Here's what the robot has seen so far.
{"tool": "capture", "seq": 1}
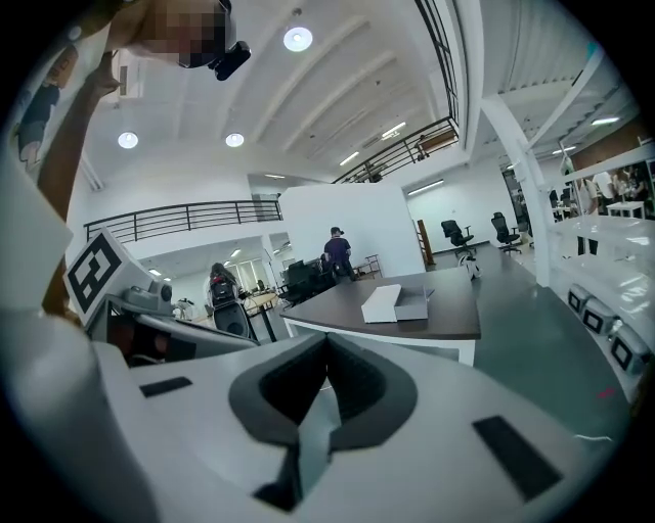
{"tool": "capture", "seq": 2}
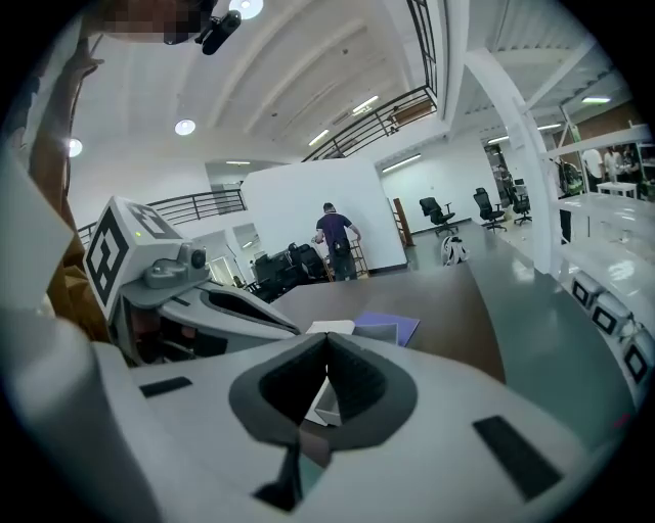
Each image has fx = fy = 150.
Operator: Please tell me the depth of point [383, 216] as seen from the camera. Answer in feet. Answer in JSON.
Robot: {"answer_ft": 8.8}
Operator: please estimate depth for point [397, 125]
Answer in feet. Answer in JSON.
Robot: {"answer_ft": 10.9}
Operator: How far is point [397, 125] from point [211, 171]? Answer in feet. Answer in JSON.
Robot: {"answer_ft": 21.2}
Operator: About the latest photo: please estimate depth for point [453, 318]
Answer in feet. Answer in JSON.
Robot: {"answer_ft": 1.1}
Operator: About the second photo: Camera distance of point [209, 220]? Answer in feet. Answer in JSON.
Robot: {"answer_ft": 12.8}
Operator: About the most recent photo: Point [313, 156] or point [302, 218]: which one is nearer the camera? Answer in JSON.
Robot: {"answer": "point [302, 218]"}
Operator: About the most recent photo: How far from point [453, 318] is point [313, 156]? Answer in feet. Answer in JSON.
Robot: {"answer_ft": 21.7}
